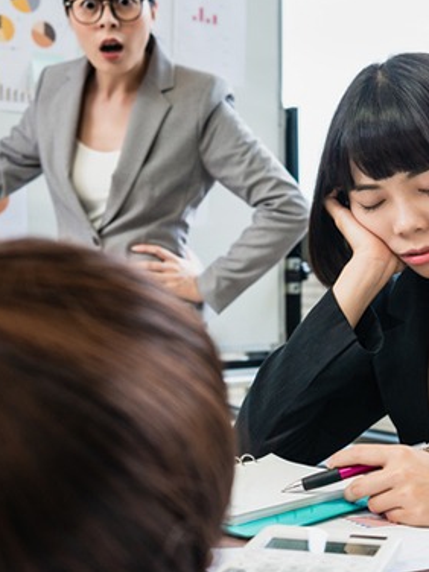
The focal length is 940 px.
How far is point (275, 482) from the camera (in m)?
1.040
